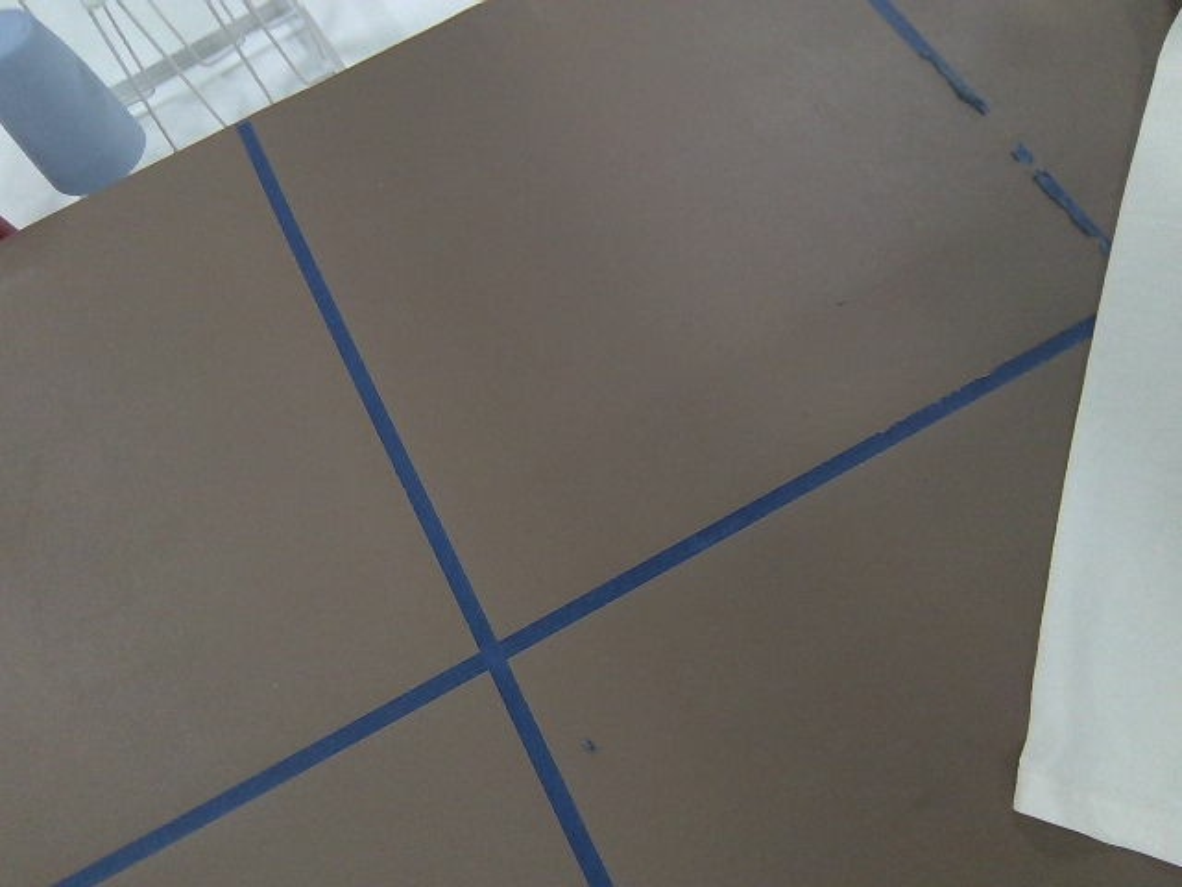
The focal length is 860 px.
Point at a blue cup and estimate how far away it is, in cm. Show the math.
Position in the image: (65, 102)
Edge pixels: (12, 140), (90, 69)
Size in pixels = √((90 − 12)² + (140 − 69)²) = 105 px
Physical size ≈ 7.4 cm
Depth = focal length × physical size ÷ size in pixels = 860 × 7.4 ÷ 105 = 60.6 cm
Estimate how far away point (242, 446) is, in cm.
49.2
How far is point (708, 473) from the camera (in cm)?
45.6
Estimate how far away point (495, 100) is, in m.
0.560
